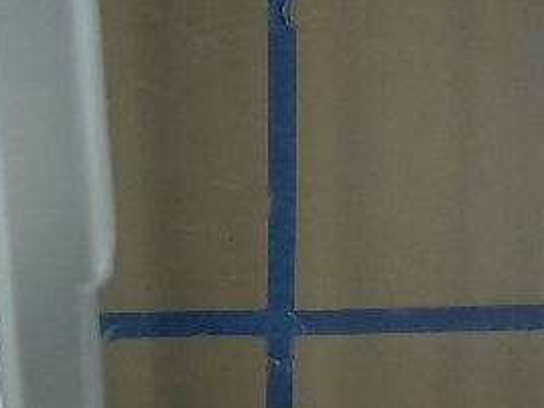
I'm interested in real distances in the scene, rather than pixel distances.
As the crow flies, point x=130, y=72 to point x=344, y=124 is 8 cm.
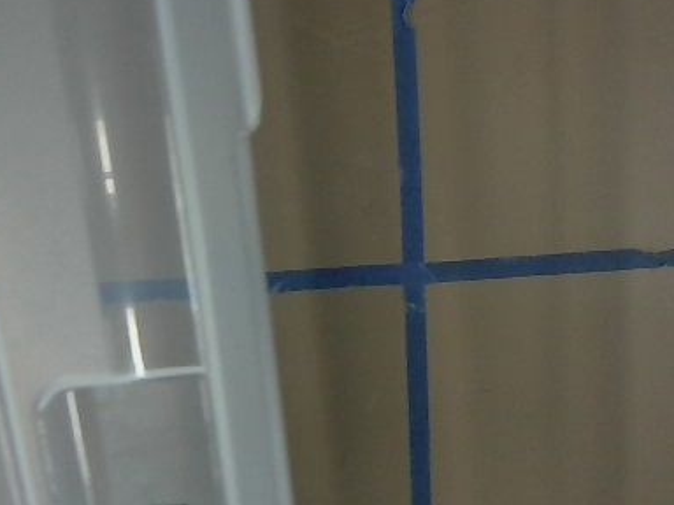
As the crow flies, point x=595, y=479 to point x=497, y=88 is 20 cm.
